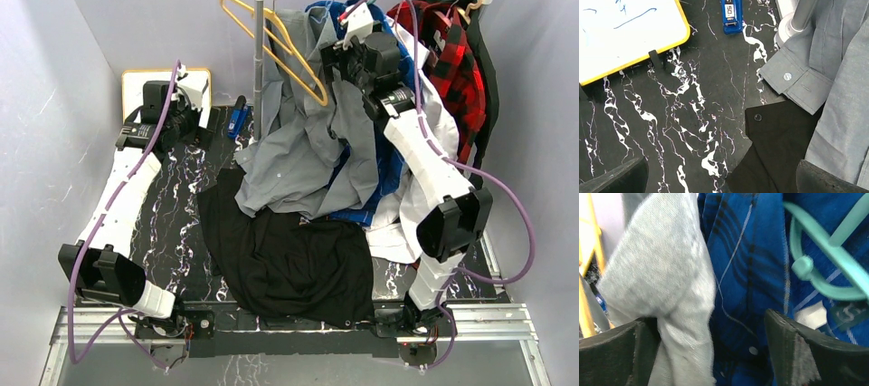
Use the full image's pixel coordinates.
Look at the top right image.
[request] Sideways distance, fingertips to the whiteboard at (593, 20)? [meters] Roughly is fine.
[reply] 0.20 meters to the left.
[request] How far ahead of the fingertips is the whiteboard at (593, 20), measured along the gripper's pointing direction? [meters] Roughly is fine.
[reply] About 0.30 meters.
